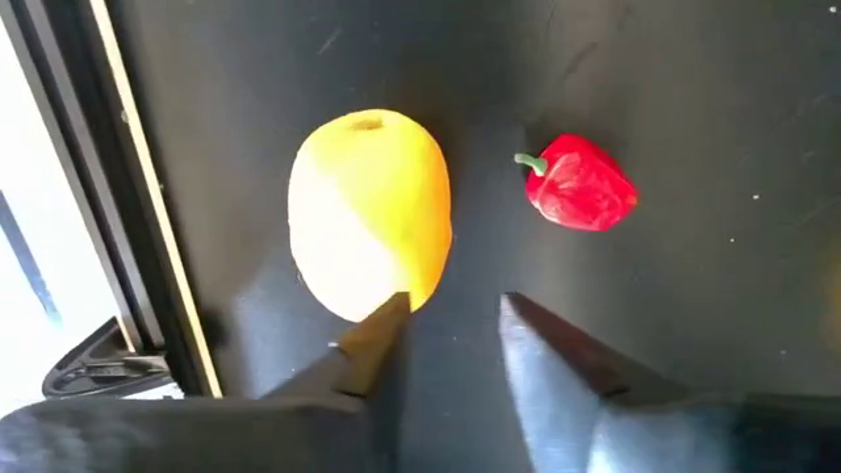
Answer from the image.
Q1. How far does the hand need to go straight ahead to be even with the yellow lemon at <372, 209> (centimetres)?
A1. 1.5 centimetres.

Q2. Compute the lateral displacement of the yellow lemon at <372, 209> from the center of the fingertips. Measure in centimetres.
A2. Maybe 2.4 centimetres left.

